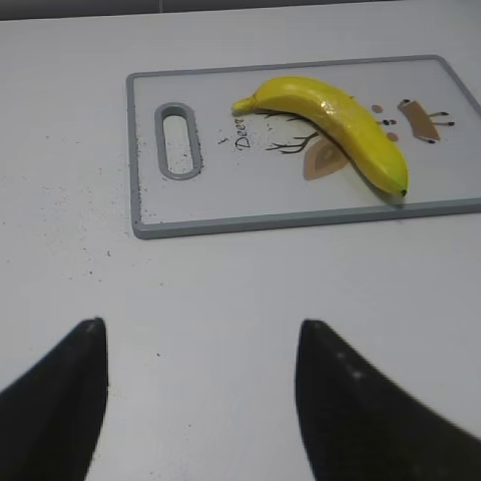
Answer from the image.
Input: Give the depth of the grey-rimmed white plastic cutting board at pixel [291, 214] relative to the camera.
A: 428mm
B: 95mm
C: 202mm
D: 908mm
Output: A: 428mm
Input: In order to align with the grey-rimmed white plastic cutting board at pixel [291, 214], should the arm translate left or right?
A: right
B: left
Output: A: right
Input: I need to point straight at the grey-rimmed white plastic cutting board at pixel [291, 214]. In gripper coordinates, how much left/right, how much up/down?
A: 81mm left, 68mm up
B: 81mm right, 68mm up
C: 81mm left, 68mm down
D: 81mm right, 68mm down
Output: D: 81mm right, 68mm down
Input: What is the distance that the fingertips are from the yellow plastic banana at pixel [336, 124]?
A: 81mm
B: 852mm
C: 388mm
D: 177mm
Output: C: 388mm
